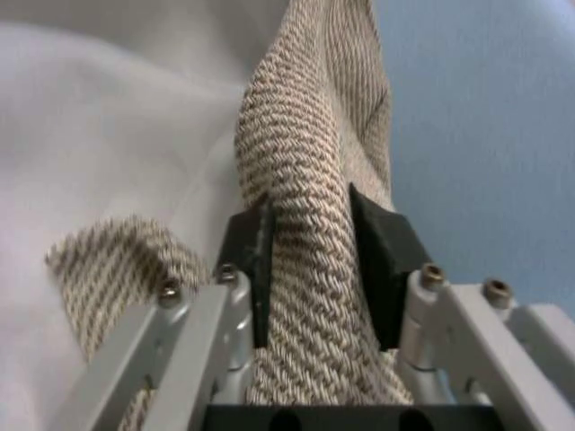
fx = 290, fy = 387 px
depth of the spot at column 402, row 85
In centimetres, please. 47.8cm
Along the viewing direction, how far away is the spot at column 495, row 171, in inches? 17.1in
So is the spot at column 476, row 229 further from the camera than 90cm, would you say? no
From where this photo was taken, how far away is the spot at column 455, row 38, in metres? 0.437m
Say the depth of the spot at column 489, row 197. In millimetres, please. 443mm
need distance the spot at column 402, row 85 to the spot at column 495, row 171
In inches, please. 6.7in
